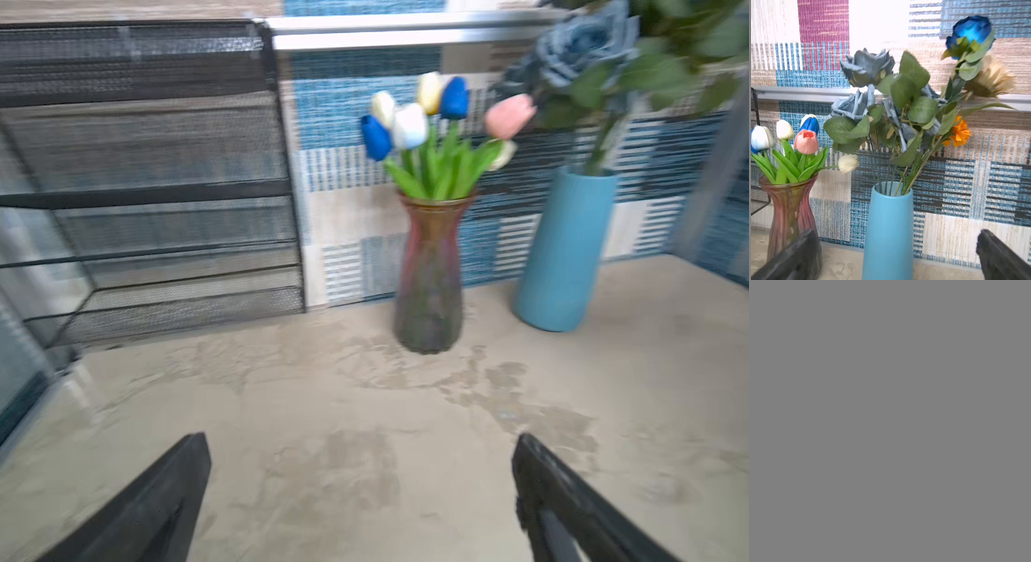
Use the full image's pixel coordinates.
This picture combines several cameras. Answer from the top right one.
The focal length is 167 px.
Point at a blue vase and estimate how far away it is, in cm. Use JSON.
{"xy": [888, 241], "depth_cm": 26.7}
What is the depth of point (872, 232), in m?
0.278
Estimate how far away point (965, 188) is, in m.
0.421
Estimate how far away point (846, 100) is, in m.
0.246
